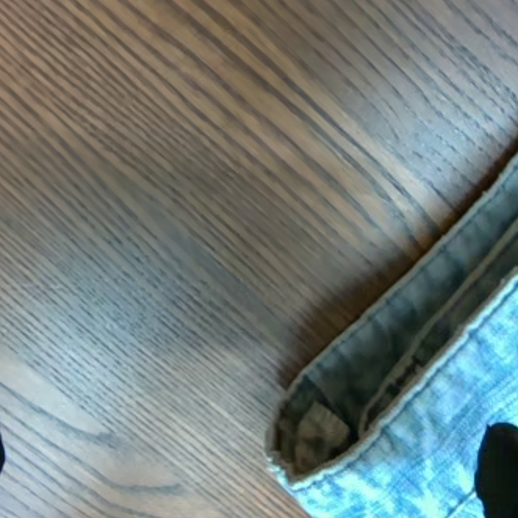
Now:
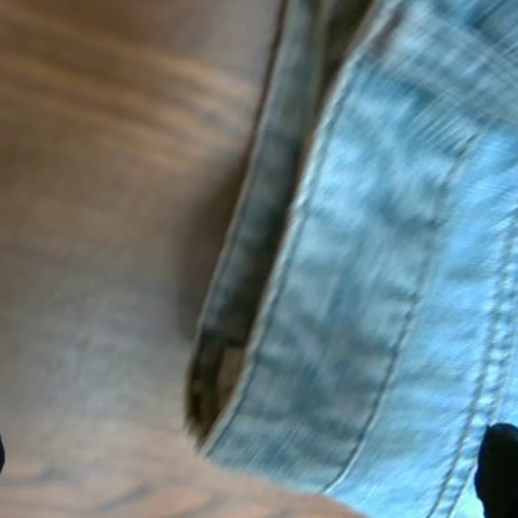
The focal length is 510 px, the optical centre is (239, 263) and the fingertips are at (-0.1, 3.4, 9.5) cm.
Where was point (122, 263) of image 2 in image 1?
[266, 296]
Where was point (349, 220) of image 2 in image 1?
[500, 357]
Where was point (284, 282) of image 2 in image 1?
[430, 382]
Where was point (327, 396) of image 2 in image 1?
[421, 486]
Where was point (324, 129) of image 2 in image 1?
[514, 281]
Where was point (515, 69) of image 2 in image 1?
out of view
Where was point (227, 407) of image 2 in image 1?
[339, 460]
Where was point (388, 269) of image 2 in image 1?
[510, 408]
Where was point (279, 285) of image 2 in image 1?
[425, 383]
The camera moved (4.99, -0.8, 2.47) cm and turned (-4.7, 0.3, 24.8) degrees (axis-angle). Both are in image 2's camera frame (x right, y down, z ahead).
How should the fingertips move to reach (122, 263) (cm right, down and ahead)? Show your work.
Same point in image 1: (266, 296)
Lens distortion: small
With the camera's turn undone = (266, 296) rotated by (4.7, -0.3, -24.8) degrees = (266, 242)
Shift in x = 266 - 122 = 144 px
Pixels from centre = 266 - 239 = 27 px
Depth = (focal length × move right - pixels from centre × move ahead) / shift = (510 × 4.99 - 27 × 2.47) / 144 = (2544.9 - 66.69) / 144 = 2478.21 / 144 = 17.2 cm
Right of the camera = (x - centre x) × depth / focal length = (122 - 239) × 17.2 / 510 = -3.9 cm
Down from the camera = (y - centre y) × depth / focal length = (263 - 263) × 17.2 / 510 = 0.0 cm
Offset = (right, down, depth) - fingertips = (-3.9, 0.0, 17.2) - (-0.1, 3.4, 9.5) = (-3.8, -3.4, 7.7) cm
Would closing now pinch that exact spot? no
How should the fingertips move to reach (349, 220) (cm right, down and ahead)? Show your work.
Same point in image 1: (500, 357)
Lens distortion: small
With the camera's turn undone = (500, 357) rotated by (4.7, -0.3, -24.8) degrees = (502, 199)
Shift in x = 502 - 349 = 153 px
Pixels from centre = 502 - 239 = 263 px
Depth = (focal length × move right - pixels from centre × move ahead) / shift = (510 × 4.99 - 263 × 2.47) / 153 = (2544.9 - 649.61) / 153 = 1895.29 / 153 = 12.4 cm
Right of the camera = (x - centre x) × depth / focal length = (349 - 239) × 12.4 / 510 = 2.7 cm
Down from the camera = (y - centre y) × depth / focal length = (220 - 263) × 12.4 / 510 = -1.0 cm
Offset = (right, down, depth) - fingertips = (2.7, -1.0, 12.4) - (-0.1, 3.4, 9.5) = (2.8, -4.4, 2.9) cm
Would closing now pinch that exact spot? no
